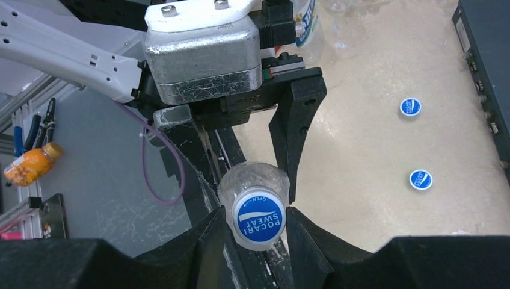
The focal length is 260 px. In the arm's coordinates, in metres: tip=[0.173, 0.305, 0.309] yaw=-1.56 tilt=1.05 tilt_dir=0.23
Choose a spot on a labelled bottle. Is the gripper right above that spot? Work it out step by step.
Labelled bottle: pixel (254, 208)
Spot straight below the gripper: (255, 212)
Error right in the image ≈ 0.001 m
Error up in the image ≈ 0.002 m
Image right, in the arm's axes = (cos(yaw), sin(yaw)) = (cos(-1.56), sin(-1.56)) = (0.011, -1.000)
Image up, in the arm's axes = (-sin(yaw), cos(yaw)) = (1.000, 0.011)
Move = error right · image right + error up · image up = 0.001 · (0.011, -1.000) + 0.002 · (1.000, 0.011) = (0.002, -0.001) m
New position = tip + move = (0.173, 0.305) + (0.002, -0.001) = (0.175, 0.304) m
Length of the move = √(0.002² + (-0.001)²) = 0.002 m
Lined up (within 0.02 m)? 0.002 < 0.02, so yes
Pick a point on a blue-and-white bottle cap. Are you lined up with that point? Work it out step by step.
Blue-and-white bottle cap: pixel (420, 177)
Spot straight below the gripper: (255, 212)
Error right in the image ≈ 0.141 m
Error up in the image ≈ 0.050 m
Image right, in the arm's axes = (cos(yaw), sin(yaw)) = (cos(-1.56), sin(-1.56)) = (0.011, -1.000)
Image up, in the arm's axes = (-sin(yaw), cos(yaw)) = (1.000, 0.011)
Move = error right · image right + error up · image up = 0.141 · (0.011, -1.000) + 0.050 · (1.000, 0.011) = (0.052, -0.140) m
New position = tip + move = (0.173, 0.305) + (0.052, -0.140) = (0.225, 0.165) m
Length of the move = √(0.052² + (-0.140)²) = 0.149 m
Lined up (within 0.02 m)? 0.149 ≥ 0.02, so no
